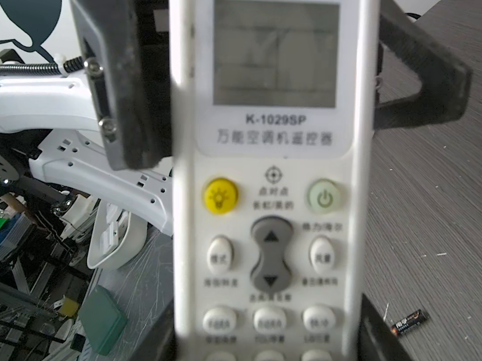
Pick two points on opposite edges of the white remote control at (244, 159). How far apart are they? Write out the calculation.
Physical size ≈ 4.7 cm
Edge pixels: (175, 159), (369, 159)
Apparent size = 369 − 175 = 194 px
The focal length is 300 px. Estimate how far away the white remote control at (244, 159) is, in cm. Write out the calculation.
Distance = focal length × physical size ÷ apparent size = 300 × 4.7 ÷ 194 = 7.3 cm
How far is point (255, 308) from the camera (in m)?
0.075
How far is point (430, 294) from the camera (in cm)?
30.2
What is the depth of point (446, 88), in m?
0.087
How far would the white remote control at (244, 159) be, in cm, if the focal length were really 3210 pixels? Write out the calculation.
Distance = focal length × physical size ÷ apparent size = 3210 × 4.7 ÷ 194 = 77.8 cm
